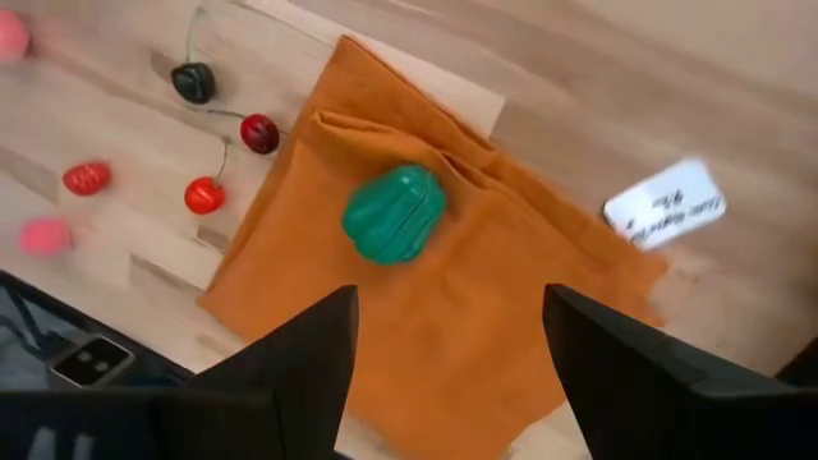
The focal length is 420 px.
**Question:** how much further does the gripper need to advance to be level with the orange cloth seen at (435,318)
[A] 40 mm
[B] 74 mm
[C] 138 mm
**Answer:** C

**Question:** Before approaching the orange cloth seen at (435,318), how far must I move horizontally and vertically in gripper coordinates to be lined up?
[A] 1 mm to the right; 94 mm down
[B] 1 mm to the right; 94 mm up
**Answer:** A

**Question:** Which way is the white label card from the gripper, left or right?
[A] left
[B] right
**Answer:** B

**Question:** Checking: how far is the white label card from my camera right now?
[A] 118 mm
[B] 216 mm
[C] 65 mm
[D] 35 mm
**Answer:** B

